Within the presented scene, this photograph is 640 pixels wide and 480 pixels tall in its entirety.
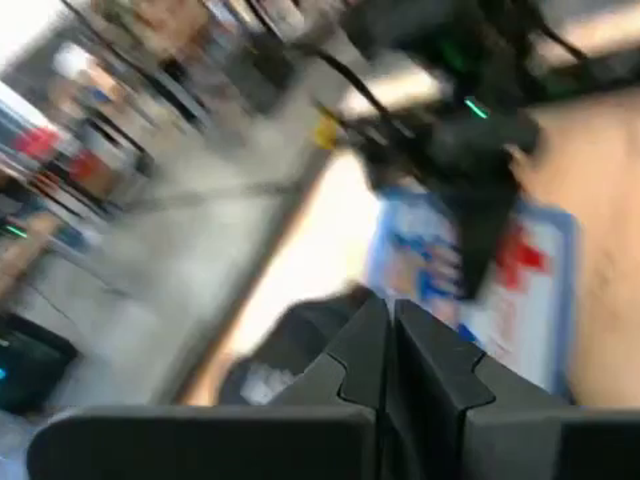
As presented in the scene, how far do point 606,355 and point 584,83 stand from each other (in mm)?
367

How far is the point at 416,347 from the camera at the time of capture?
7.6 centimetres

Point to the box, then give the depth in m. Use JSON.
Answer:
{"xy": [506, 279], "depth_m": 0.277}

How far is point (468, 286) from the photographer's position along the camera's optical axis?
28.1 cm

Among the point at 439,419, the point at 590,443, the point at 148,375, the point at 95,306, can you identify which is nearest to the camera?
the point at 590,443

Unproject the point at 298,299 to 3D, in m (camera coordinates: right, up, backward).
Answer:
(-0.031, -0.087, -0.635)

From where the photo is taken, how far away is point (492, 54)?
0.959 ft

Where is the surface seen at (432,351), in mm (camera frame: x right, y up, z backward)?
(20, -19, -73)

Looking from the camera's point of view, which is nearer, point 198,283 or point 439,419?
point 439,419

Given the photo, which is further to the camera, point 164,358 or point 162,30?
point 162,30

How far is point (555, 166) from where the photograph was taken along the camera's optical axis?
0.491 meters

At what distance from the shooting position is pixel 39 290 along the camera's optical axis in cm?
317.1

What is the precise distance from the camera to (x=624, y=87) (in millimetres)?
498

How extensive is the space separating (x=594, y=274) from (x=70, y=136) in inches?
179.73

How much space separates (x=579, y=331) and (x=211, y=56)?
3969 mm

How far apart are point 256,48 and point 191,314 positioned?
2278 millimetres

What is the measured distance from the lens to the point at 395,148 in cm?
31.1

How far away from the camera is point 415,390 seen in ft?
0.257
